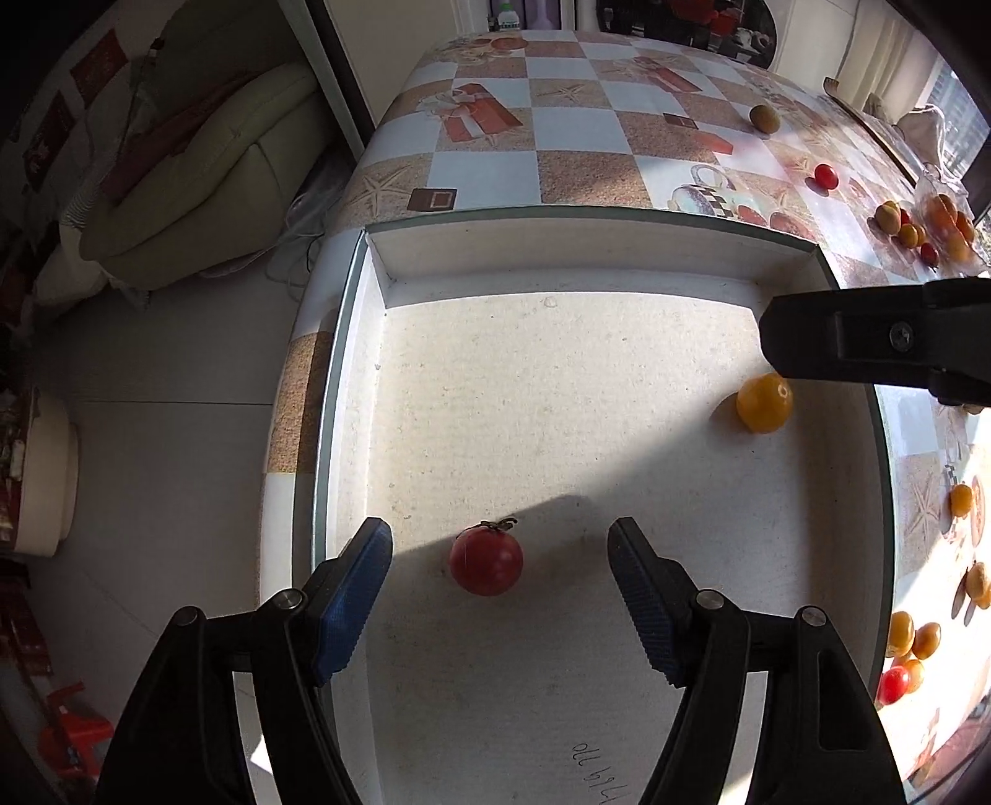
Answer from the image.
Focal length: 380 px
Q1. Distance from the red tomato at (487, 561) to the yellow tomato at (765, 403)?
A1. About 0.11m apart.

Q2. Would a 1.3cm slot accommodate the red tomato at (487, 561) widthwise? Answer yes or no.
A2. no

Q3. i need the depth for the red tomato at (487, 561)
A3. That's 0.11m.

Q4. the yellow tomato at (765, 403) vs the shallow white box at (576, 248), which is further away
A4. The more distant is the shallow white box.

